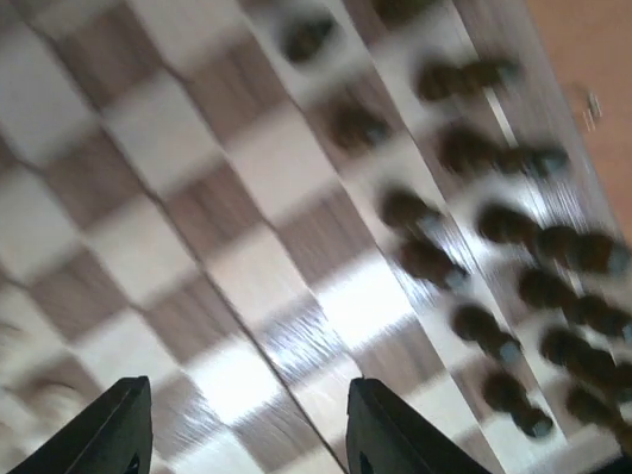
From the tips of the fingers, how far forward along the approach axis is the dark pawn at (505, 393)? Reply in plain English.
Counting only the direction the gripper points, the dark pawn at (505, 393) is ahead of the jaw tips by 2.8in.
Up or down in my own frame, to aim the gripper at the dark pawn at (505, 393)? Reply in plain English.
In the end effector's frame, pointing straight at the dark pawn at (505, 393) requires the gripper to move down.
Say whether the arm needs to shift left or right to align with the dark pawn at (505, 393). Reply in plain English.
Measured against the claw, the dark pawn at (505, 393) lies right.
